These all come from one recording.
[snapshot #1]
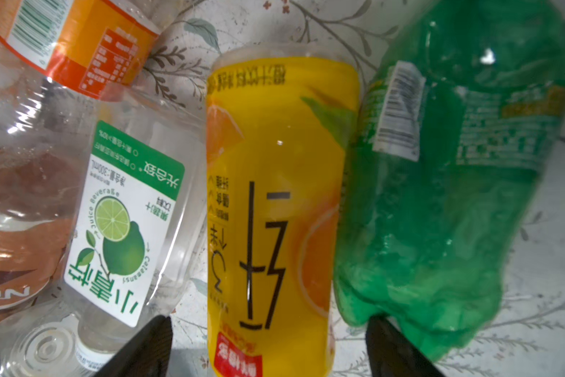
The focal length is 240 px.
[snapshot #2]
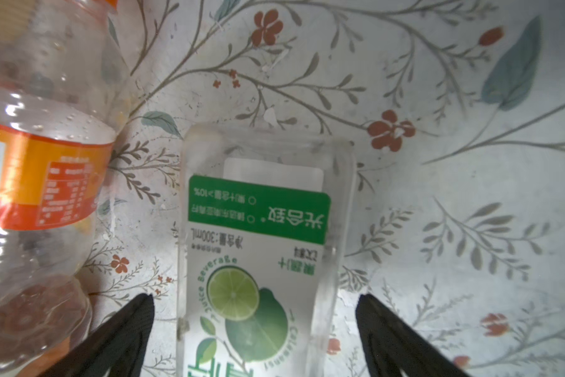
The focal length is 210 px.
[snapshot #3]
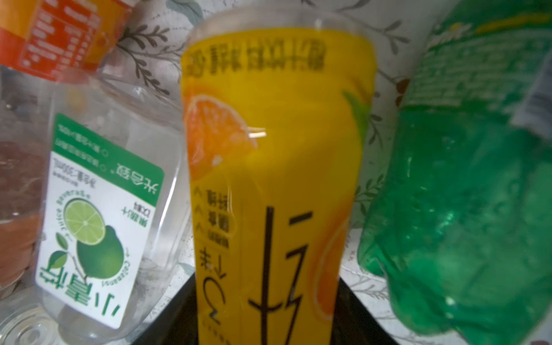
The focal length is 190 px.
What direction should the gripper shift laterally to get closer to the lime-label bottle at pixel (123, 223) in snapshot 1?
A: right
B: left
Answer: B
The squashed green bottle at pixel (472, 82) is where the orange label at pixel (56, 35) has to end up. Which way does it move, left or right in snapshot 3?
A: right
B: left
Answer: A
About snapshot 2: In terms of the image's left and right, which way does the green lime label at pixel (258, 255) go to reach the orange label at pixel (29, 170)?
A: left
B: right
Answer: A
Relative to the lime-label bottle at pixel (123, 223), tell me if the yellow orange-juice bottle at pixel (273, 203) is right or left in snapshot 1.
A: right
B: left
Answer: A
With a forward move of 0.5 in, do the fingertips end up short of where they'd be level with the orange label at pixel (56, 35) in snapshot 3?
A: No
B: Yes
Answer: B
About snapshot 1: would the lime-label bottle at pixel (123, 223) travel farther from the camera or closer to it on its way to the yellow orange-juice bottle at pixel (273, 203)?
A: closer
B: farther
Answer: A
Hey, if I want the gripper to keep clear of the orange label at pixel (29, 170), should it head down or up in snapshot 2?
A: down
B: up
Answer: A
